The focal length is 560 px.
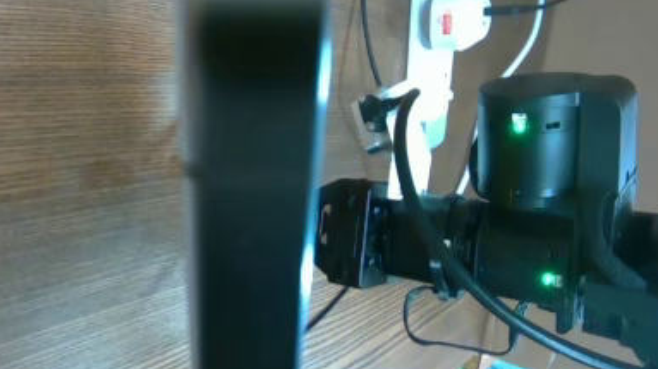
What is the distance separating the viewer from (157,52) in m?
0.310

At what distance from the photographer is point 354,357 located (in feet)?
2.000

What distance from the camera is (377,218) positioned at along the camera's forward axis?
1.157 feet

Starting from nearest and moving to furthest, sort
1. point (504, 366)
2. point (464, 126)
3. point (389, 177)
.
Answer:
1. point (389, 177)
2. point (464, 126)
3. point (504, 366)

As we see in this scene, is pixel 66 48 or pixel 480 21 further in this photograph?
pixel 480 21

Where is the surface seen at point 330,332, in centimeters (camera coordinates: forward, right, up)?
(55.1, 0.0, -14.6)

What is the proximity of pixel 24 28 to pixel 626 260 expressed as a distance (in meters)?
0.311

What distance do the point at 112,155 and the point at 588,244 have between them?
0.251 m

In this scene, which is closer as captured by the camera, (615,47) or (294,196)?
(294,196)

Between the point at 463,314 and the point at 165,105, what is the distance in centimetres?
69.0

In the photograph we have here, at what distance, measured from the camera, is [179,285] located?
363 millimetres

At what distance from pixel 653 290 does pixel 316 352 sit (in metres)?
0.328

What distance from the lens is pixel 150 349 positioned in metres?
0.351

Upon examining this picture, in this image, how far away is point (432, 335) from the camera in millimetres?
794

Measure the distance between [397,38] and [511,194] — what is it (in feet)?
0.882

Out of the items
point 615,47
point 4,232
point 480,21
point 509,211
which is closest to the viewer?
point 4,232

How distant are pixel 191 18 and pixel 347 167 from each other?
0.468 meters

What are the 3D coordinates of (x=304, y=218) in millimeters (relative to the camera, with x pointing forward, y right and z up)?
(47, -2, -3)

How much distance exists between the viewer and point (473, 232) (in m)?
0.333

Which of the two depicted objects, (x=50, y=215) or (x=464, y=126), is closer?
(x=50, y=215)

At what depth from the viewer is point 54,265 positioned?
0.916ft

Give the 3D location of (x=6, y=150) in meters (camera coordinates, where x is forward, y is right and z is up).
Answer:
(0.247, -0.154, 0.017)

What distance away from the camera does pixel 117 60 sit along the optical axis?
0.289 meters
